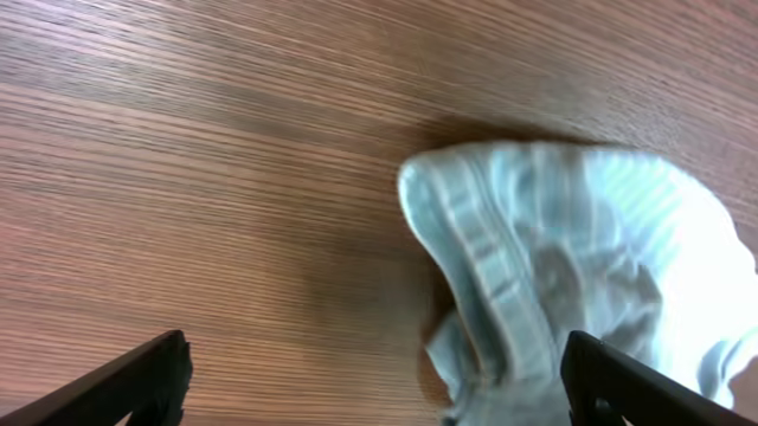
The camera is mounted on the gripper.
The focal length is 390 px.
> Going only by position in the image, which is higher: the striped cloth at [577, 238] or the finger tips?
In the image, the striped cloth at [577, 238] appears higher than the finger tips.
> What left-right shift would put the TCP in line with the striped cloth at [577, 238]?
Something like 9.2 cm right.
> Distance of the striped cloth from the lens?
Looks like 17.8 cm.
